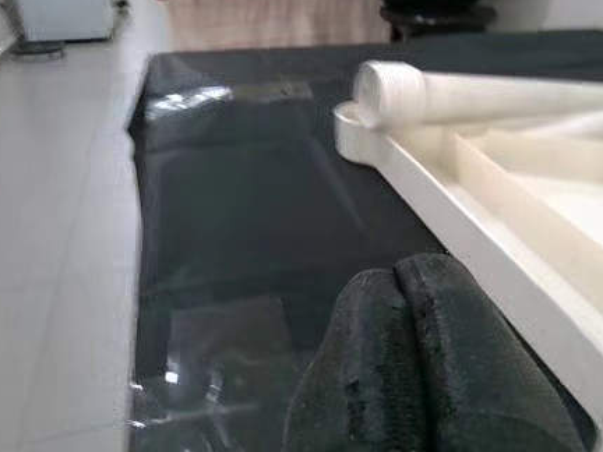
Can you tell me which is farther away, point [399, 282] or point [592, 254]?
Point [592, 254].

Estimate how far from the lens point [478, 155] is.
39.4cm.

Determine the distance from point [282, 251] to point [563, 182].
21.9cm.

which one is more distant point [563, 182] or point [182, 77]
Point [182, 77].

Can you tell me which is farther away, point [432, 94] or point [282, 251]?
Point [432, 94].

Checking: how far is point [478, 155] from point [182, 77]?
40.3cm.

Tell me how far it is between point [592, 254] and point [399, 282].
23.7cm.

